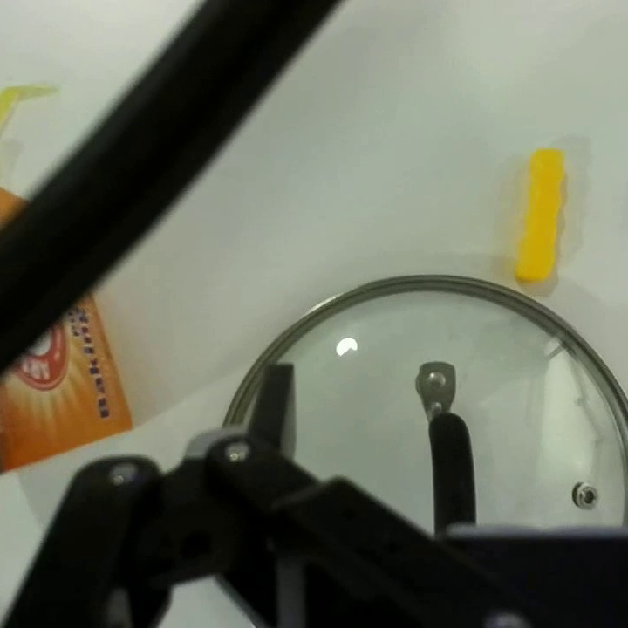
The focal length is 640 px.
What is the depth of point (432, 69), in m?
0.271
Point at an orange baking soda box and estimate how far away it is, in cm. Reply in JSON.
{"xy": [62, 383], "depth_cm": 20.4}
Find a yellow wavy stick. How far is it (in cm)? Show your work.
Position in the image: (541, 219)
Edge pixels: (532, 283), (552, 148)
Span in pixels = sqrt((552 - 532)^2 + (283 - 148)^2) = 136 px
Real span ≈ 5.5 cm
Depth = focal length * real span / span in pixels = 640 * 5.5 / 136 = 25.9 cm
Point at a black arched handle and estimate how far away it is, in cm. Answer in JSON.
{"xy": [451, 467], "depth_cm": 19.7}
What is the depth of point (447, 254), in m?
0.266
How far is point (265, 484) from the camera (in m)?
0.104
